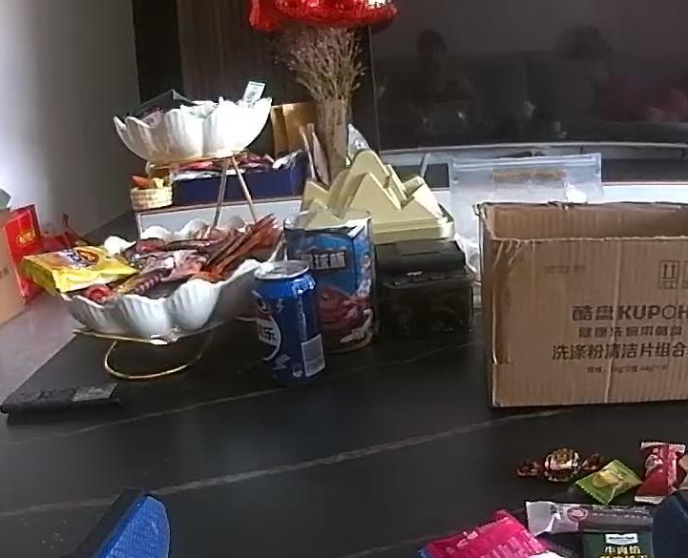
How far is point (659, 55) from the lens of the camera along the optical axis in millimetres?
1683

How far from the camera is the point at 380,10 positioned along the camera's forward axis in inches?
61.47

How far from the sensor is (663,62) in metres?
1.69

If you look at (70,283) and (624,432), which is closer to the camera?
(624,432)

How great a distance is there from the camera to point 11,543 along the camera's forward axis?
0.38 meters

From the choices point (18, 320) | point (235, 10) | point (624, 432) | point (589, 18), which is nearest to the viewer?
point (624, 432)

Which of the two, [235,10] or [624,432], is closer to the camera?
[624,432]

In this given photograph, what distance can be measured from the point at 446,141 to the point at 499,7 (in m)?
0.49

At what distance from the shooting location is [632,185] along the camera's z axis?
1554 mm

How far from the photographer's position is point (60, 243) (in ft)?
8.74

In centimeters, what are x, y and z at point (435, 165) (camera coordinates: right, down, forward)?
(29.6, -37.7, 189.3)

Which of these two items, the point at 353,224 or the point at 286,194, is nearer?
the point at 353,224

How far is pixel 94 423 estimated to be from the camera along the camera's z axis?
0.54 metres

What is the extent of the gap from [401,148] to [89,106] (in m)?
2.28

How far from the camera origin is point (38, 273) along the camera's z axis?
0.59m

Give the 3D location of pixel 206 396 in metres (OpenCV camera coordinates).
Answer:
(-0.141, 0.116, 0.575)

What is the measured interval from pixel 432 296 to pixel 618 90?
153.1cm

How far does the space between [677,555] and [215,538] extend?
0.35 m

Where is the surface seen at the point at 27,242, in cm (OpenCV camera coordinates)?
(-143.7, -18.6, 237.7)

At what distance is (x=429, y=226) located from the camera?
28.51 inches

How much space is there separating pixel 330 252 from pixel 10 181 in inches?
101.33

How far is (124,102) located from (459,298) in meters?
3.63

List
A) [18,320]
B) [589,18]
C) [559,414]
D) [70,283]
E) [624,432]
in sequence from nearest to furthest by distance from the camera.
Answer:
1. [624,432]
2. [559,414]
3. [70,283]
4. [589,18]
5. [18,320]
